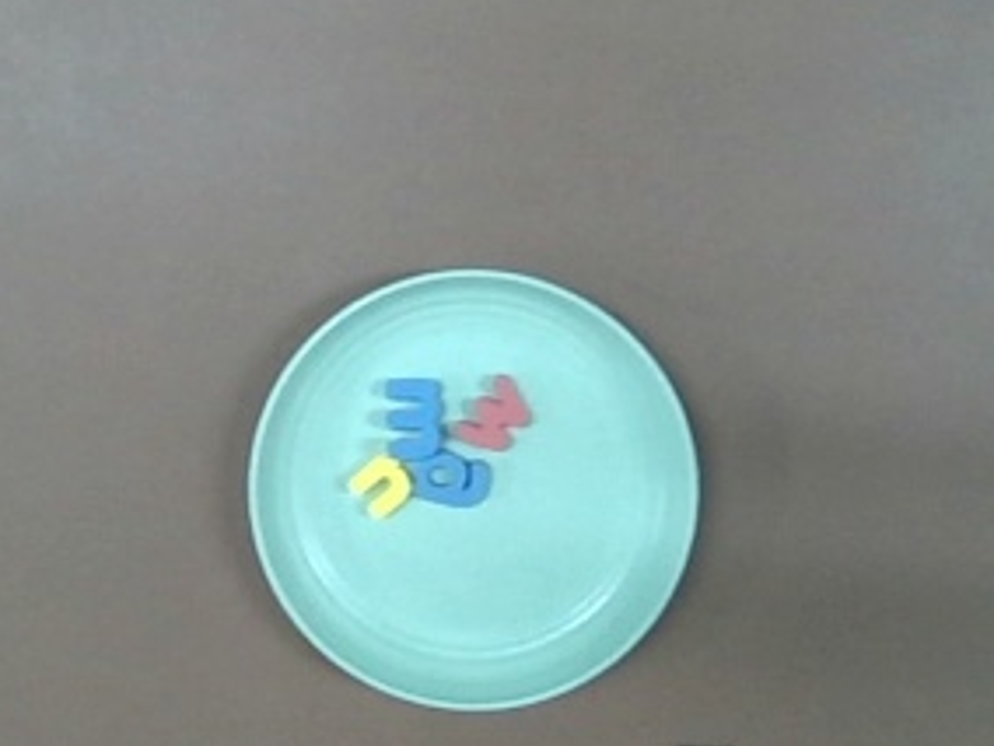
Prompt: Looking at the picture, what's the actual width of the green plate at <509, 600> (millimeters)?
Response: roughly 200 millimetres

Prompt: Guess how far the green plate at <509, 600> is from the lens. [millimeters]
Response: roughly 626 millimetres

